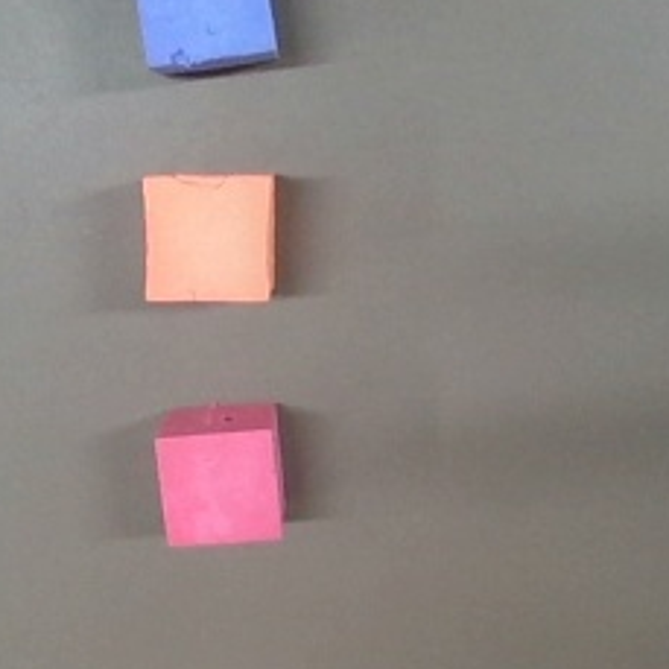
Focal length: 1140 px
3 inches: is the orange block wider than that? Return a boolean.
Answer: false
